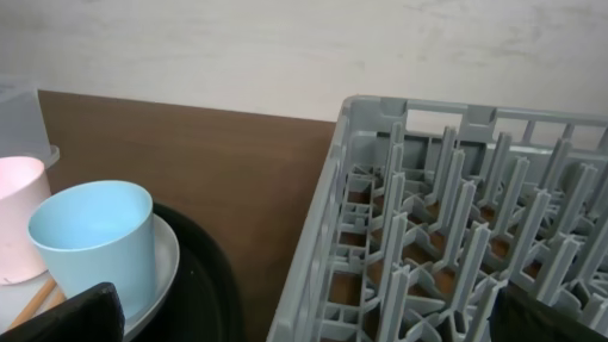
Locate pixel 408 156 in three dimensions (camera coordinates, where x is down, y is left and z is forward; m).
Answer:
(-0.017, -0.125, 0.465)

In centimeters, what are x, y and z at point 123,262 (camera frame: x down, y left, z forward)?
(5.8, 11.4, 24.4)

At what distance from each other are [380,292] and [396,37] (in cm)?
38.9

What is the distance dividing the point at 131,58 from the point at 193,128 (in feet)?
0.626

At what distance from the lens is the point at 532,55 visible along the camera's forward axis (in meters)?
0.522

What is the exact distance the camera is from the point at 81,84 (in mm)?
716

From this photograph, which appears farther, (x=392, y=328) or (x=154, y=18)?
(x=154, y=18)

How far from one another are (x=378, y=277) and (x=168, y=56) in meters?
0.521

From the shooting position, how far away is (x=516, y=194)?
36.5 centimetres

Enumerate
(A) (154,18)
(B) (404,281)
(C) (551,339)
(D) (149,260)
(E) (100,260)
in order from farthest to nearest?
1. (A) (154,18)
2. (D) (149,260)
3. (E) (100,260)
4. (B) (404,281)
5. (C) (551,339)

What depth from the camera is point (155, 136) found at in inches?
22.71

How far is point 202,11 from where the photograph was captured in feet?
1.959

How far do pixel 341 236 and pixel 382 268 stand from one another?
6.3 cm

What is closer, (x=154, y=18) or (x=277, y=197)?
(x=277, y=197)

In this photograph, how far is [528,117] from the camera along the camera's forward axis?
416 mm

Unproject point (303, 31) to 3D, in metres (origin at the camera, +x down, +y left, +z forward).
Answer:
(-0.210, 0.001, 0.577)

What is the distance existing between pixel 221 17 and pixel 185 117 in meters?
0.171

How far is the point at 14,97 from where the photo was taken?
0.423 m

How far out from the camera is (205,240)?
13.53 inches

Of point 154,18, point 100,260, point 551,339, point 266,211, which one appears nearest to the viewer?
point 551,339

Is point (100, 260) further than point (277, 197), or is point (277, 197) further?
point (277, 197)

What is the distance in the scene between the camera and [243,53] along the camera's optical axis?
615mm

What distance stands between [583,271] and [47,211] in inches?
16.08
